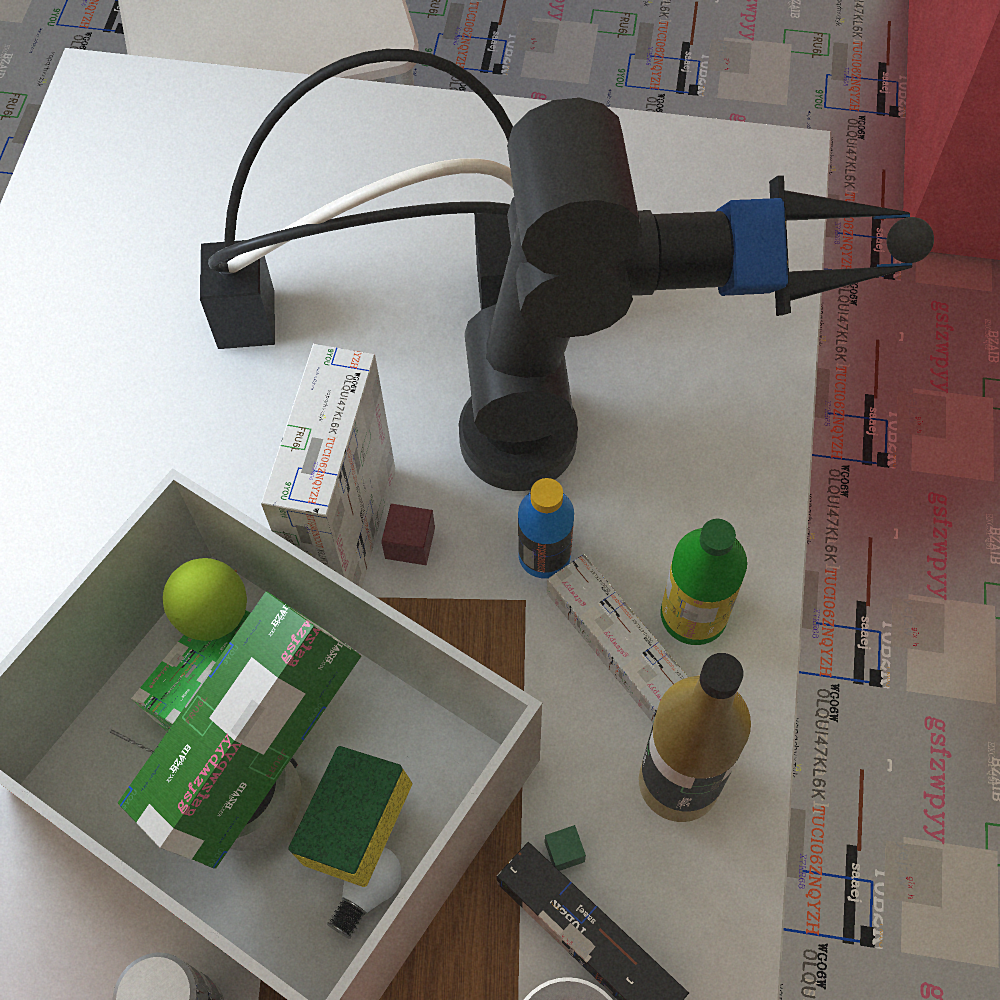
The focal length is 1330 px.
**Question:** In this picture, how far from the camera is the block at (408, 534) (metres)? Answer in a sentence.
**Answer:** The camera is separated from the block at (408, 534) by 1.31 metres.

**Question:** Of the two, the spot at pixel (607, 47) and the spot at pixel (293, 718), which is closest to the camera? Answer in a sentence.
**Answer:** Looking at the spot at pixel (607, 47) and the spot at pixel (293, 718), the camera sits closer to the spot at pixel (293, 718).

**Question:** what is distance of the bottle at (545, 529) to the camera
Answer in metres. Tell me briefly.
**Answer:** The bottle at (545, 529) sits 1.24 metres from the camera.

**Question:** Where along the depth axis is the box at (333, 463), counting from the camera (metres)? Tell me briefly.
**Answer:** The depth of the box at (333, 463) is 1.15 metres.

